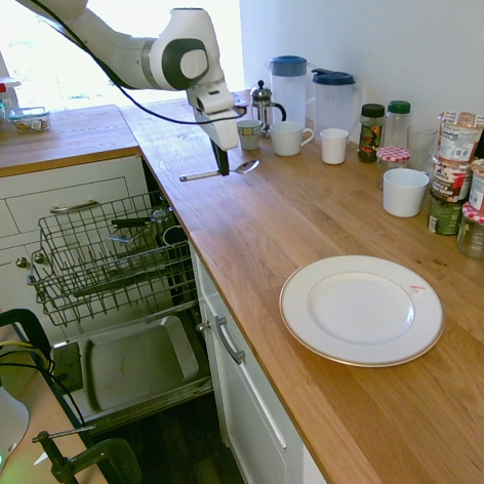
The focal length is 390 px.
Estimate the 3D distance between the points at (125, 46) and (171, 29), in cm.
8.9
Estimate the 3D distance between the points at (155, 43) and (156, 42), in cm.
0.3
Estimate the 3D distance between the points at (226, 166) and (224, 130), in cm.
14.9
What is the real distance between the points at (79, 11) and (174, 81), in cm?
18.5
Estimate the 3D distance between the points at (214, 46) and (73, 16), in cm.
28.5
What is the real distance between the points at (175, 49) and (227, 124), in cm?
16.4
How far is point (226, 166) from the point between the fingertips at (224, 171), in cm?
2.1
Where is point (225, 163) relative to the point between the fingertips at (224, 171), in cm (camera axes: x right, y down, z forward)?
0.7, -1.5, -2.4
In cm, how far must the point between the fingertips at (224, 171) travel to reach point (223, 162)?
3.3
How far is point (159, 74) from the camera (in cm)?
67.9
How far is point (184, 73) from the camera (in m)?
0.689
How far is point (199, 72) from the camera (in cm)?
71.9
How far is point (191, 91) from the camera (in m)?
0.782
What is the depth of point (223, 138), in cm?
79.4
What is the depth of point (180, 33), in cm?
69.0
